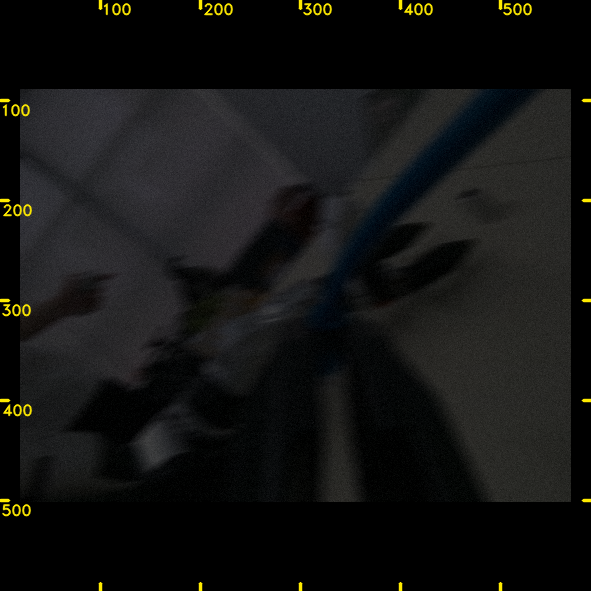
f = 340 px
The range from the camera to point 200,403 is 0.329 m.
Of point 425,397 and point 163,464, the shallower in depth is point 425,397.
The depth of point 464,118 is 0.053 m.
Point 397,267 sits 0.313 m from the camera.
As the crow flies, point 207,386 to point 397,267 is 0.212 m.
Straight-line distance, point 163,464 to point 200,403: 0.061 m.
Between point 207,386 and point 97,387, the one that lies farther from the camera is point 97,387.
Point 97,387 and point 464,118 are 1.065 m apart.
